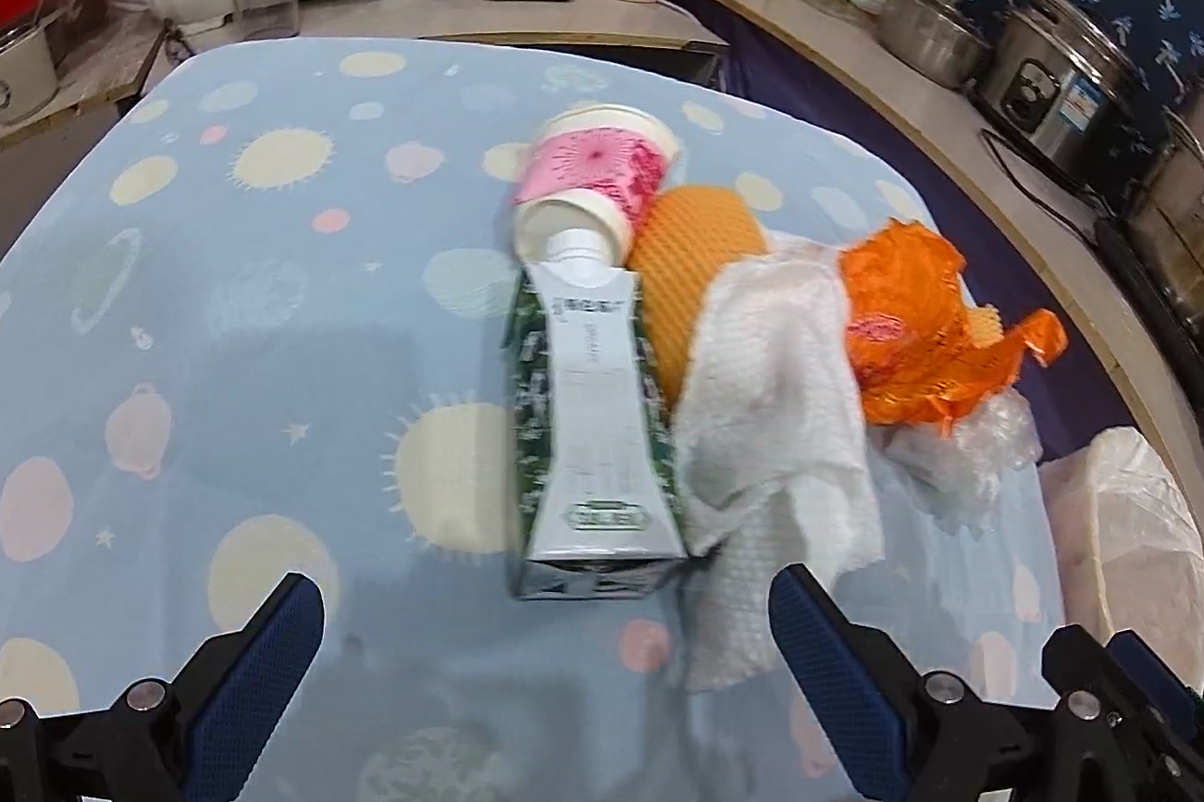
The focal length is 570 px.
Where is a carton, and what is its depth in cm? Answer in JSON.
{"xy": [593, 519], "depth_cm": 15.7}
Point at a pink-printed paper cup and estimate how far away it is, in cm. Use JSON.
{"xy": [598, 164], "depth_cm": 24.4}
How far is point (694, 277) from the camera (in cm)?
22.7
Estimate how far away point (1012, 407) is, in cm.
21.6
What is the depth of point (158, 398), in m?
0.201
